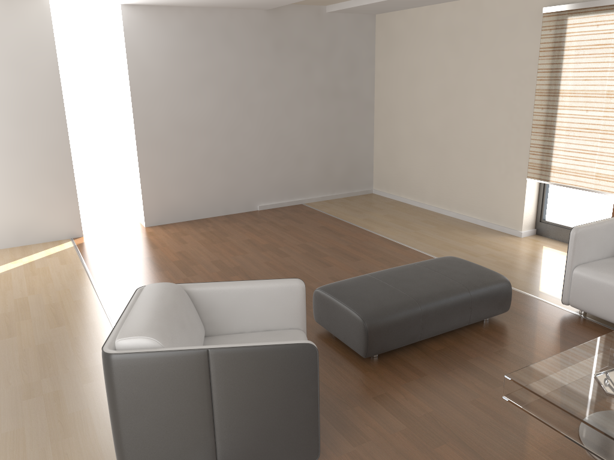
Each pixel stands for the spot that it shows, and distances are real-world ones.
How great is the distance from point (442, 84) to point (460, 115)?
49 cm

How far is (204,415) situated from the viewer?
2294 millimetres

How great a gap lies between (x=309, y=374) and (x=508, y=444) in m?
1.10

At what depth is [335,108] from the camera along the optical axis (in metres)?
7.36

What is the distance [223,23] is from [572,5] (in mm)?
3747

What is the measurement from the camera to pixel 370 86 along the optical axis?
7560 mm

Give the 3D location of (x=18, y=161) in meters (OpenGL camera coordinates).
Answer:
(-3.05, 0.72, -5.61)

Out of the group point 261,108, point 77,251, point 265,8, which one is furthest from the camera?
point 261,108

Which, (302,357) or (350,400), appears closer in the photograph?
(302,357)

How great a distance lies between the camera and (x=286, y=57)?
22.4 feet

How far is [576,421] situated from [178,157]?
524 centimetres

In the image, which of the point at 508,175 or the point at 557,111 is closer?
the point at 557,111

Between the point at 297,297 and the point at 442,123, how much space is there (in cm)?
433

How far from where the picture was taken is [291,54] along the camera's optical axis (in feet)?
22.5

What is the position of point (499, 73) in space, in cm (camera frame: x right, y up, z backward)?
(206, 168, -569)

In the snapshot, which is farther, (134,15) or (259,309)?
(134,15)

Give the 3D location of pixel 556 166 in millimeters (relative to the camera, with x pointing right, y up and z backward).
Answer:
(2460, 625, -5251)

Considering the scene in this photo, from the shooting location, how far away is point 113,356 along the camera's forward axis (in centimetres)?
219

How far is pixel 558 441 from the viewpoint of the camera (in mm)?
2595

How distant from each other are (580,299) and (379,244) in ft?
7.17

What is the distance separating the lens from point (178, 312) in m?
2.59

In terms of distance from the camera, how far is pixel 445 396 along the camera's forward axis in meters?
2.97

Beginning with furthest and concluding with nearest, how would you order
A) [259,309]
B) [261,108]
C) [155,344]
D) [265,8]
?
[261,108], [265,8], [259,309], [155,344]
